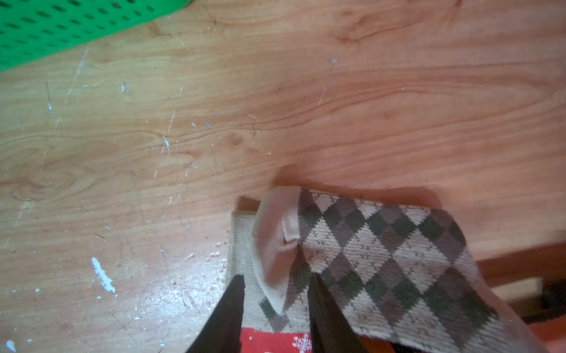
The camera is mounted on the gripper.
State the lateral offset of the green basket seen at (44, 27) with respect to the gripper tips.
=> 4.7 inches left
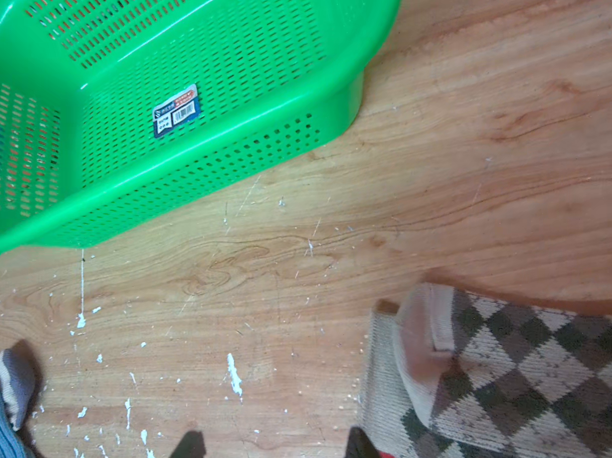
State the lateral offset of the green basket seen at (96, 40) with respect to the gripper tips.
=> 7.8 inches left
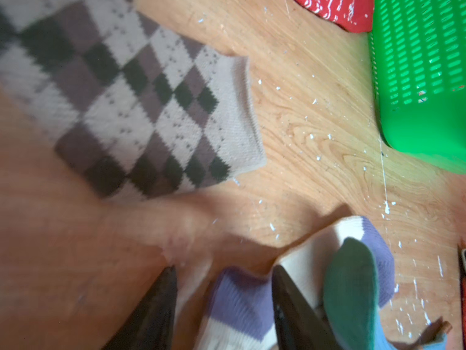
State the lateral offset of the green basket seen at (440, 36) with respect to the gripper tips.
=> 8.1 inches right
